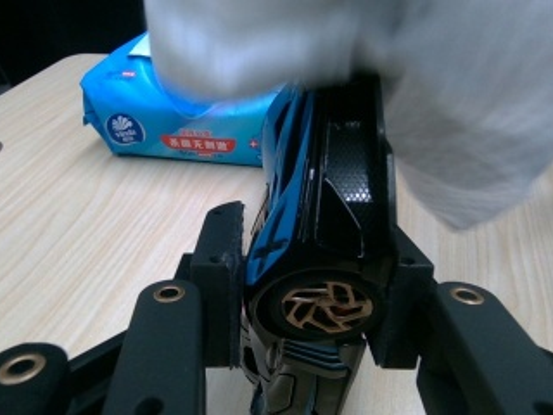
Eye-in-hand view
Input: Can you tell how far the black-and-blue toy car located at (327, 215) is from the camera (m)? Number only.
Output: 0.077
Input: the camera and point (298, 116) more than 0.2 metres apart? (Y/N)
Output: N
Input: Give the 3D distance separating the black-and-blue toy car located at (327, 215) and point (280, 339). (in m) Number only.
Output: 0.032
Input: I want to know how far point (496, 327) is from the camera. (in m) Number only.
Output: 0.066
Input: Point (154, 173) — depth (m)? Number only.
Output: 0.303
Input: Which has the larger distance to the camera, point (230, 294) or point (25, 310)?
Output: point (25, 310)
